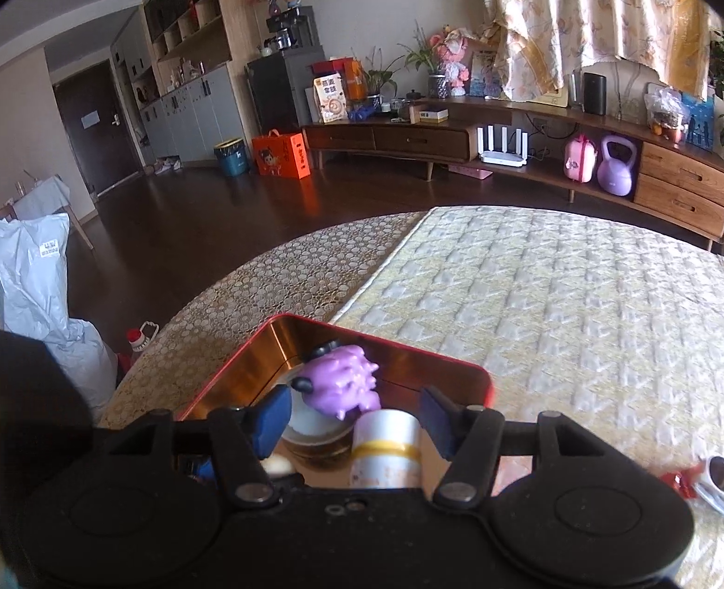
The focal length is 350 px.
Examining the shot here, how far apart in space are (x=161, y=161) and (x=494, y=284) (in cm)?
474.7

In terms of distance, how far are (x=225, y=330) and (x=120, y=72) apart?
5.452 metres

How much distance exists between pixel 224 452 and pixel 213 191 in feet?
9.024

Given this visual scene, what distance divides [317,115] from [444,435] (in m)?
2.282

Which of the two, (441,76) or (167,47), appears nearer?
(441,76)

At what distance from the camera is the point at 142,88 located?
3264 millimetres

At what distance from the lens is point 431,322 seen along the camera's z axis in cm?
33.0

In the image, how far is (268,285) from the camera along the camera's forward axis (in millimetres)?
431

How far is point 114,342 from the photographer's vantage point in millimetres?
1212

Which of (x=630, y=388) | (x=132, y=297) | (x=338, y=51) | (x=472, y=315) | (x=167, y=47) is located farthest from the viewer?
(x=167, y=47)

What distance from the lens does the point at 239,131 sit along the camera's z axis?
250.3 centimetres

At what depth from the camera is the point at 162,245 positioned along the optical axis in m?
1.860

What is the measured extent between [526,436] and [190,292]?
1.533 metres

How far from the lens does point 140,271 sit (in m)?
1.665

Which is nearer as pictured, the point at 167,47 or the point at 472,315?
the point at 472,315

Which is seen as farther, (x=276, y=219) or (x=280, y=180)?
(x=280, y=180)

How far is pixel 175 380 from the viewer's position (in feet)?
1.059

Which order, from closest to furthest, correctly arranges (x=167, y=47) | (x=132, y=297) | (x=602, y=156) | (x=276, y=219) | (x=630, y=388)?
(x=630, y=388)
(x=602, y=156)
(x=132, y=297)
(x=276, y=219)
(x=167, y=47)

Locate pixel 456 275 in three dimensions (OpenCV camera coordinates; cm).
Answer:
(10.6, -2.2, 38.0)

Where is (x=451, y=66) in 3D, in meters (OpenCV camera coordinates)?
(0.472, -1.212, 1.499)

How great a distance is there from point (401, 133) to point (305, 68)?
0.894 metres

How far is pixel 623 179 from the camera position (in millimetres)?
1099

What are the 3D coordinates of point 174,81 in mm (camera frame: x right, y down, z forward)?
(-2121, -2473, 2979)
